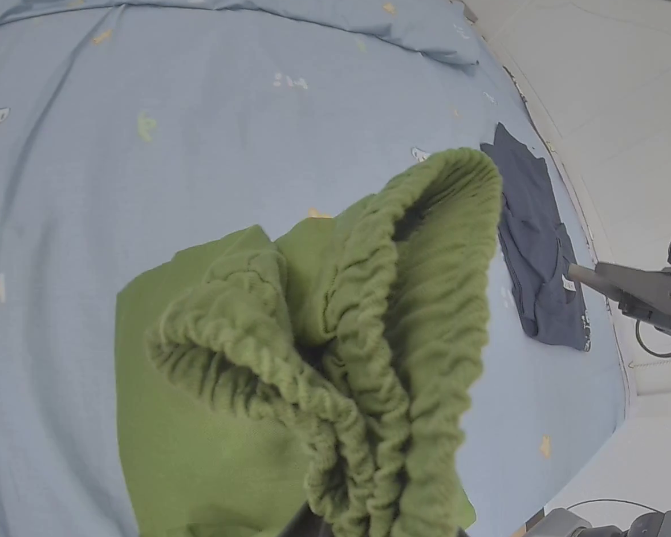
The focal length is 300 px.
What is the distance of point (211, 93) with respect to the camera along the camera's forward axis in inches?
13.57

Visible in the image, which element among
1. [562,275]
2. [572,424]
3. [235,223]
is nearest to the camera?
[235,223]

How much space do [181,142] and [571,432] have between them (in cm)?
69.5

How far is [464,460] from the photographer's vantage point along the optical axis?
267mm

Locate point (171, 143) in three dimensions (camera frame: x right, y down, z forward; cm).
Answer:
(-17.6, -13.9, 29.8)

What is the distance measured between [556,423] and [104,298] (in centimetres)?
59.7

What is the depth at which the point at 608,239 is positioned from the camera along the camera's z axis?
1.920 feet

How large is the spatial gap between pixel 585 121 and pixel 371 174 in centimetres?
74.9

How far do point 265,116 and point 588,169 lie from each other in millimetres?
818

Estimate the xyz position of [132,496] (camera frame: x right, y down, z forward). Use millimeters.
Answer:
(-161, 160, 158)

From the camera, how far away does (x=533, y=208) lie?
1.642 feet

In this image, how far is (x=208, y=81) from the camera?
0.35 metres

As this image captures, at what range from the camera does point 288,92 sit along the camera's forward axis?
391 millimetres

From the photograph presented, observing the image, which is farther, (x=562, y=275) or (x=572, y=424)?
(x=562, y=275)

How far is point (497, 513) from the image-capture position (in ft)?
0.83

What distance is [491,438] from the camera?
0.957 feet

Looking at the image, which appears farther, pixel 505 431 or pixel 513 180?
pixel 513 180

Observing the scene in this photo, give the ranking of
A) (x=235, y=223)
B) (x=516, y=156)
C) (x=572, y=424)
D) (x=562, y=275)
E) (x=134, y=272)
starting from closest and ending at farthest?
(x=134, y=272)
(x=235, y=223)
(x=572, y=424)
(x=562, y=275)
(x=516, y=156)

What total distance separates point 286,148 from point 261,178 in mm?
58

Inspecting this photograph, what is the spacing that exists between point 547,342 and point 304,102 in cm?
50.3

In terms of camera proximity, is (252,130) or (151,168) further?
(252,130)

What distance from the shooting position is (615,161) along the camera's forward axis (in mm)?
562

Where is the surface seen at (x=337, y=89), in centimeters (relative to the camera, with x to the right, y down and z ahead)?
(-0.2, -27.5, 43.3)
